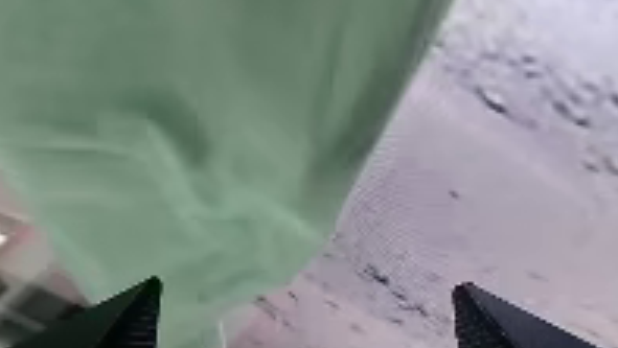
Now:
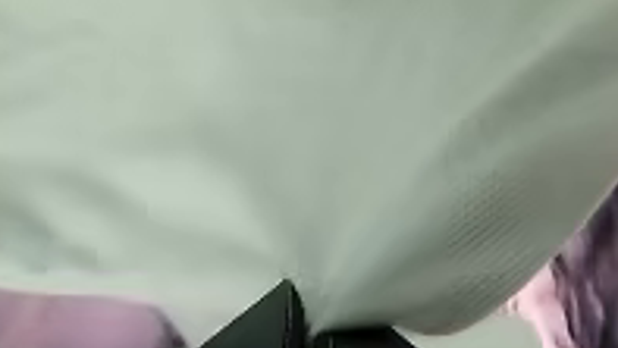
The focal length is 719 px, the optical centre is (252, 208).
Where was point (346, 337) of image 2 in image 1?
on the gripper
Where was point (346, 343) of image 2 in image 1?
on the gripper
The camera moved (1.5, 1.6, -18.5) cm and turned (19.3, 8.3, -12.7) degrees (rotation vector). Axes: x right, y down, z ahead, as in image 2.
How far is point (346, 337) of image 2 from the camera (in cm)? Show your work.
Same point in image 1: it moves with the camera, so can't triangulate
Depth by eye ~ 13.8 cm
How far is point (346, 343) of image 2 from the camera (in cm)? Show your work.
Same point in image 1: it moves with the camera, so can't triangulate
Depth by eye ~ 13.5 cm
